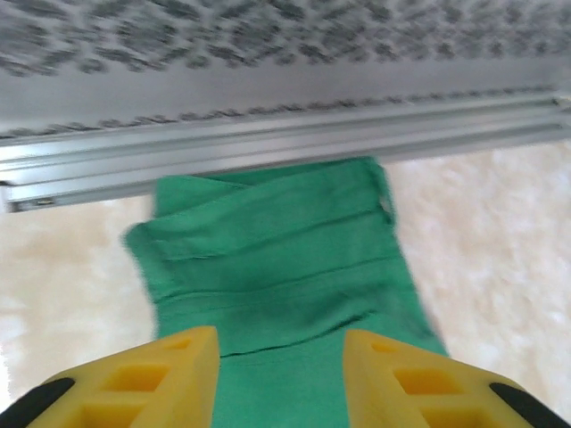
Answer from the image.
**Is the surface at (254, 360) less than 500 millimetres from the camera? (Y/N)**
Y

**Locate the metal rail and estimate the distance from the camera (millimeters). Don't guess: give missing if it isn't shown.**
(268, 143), 287 millimetres

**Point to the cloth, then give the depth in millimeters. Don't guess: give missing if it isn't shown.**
(277, 259), 246 millimetres

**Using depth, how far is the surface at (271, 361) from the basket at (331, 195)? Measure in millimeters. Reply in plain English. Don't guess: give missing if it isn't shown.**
missing

